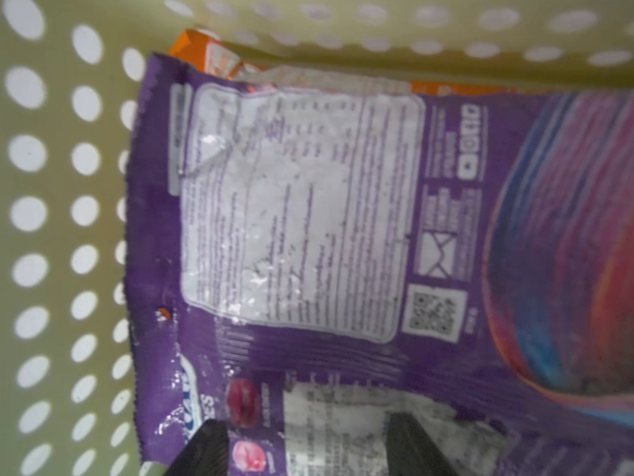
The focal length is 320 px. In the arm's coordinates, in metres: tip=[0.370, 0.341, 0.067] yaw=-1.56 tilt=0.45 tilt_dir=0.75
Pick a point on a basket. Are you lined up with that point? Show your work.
Basket: at (56, 15)
Going straight down, the gripper lands at: (290, 417)
Gap right in the picture ≈ -0.057 m
Gap up in the picture ≈ 0.106 m
Picture right, in the arm's axes = (cos(yaw), sin(yaw)) = (cos(-1.56), sin(-1.56)) = (0.011, -1.000)
Picture up, in the arm's axes = (-sin(yaw), cos(yaw)) = (1.000, 0.011)
Move = gap right * picture right + gap up * picture up = -0.057 * (0.011, -1.000) + 0.106 * (1.000, 0.011) = (0.105, 0.058) m
Goal = tip + move = (0.370, 0.341) + (0.105, 0.058) = (0.475, 0.399) m
Length of the move = sqrt(0.105^2 + 0.058^2) = 0.120 m
Lined up (within 0.02 m)? 0.120 >= 0.02, so no
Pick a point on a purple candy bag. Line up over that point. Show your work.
Purple candy bag: at (475, 251)
Going straight down, the gripper lands at: (290, 417)
Gap right in the picture ≈ 0.048 m
Gap up in the picture ≈ 0.050 m
Picture right, in the arm's axes = (cos(yaw), sin(yaw)) = (cos(-1.56), sin(-1.56)) = (0.011, -1.000)
Picture up, in the arm's axes = (-sin(yaw), cos(yaw)) = (1.000, 0.011)
Move = gap right * picture right + gap up * picture up = 0.048 * (0.011, -1.000) + 0.050 * (1.000, 0.011) = (0.051, -0.047) m
Goal = tip + move = (0.370, 0.341) + (0.051, -0.047) = (0.421, 0.294) m
Length of the move = sqrt(0.051^2 + (-0.047)^2) = 0.069 m
Already lined up (within 0.02 m)? 0.069 >= 0.02, so no
